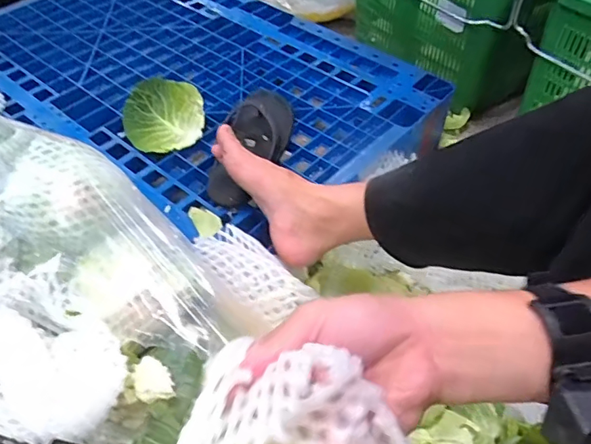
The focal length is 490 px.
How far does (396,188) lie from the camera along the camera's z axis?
0.593 meters

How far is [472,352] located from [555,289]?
0.072m

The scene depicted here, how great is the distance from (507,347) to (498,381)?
0.79 inches

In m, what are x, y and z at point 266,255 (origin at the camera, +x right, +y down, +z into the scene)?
(-0.040, 0.045, 0.664)

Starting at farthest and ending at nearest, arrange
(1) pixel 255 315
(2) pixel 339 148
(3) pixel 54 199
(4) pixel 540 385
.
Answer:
(2) pixel 339 148 → (1) pixel 255 315 → (3) pixel 54 199 → (4) pixel 540 385

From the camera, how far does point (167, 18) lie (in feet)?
3.812

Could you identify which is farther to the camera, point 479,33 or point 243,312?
point 479,33

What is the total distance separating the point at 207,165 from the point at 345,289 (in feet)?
1.048

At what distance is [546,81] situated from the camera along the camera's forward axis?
87.9 cm

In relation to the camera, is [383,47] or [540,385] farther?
[383,47]

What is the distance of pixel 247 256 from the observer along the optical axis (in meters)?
0.630

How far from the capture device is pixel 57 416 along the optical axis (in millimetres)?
418

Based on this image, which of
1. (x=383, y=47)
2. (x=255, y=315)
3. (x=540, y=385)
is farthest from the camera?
(x=383, y=47)

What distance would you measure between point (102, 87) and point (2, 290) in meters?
0.614

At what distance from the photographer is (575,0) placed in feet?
2.477

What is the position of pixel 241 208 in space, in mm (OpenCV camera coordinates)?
(-83, -21, 761)

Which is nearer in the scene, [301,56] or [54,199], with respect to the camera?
[54,199]

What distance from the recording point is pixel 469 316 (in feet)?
0.957

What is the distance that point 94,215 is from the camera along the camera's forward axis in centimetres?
53.5

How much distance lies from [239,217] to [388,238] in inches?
9.65

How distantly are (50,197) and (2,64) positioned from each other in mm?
712

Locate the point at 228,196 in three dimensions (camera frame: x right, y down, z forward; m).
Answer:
(-0.103, -0.040, 0.762)

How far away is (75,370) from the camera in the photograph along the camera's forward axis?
1.473 ft
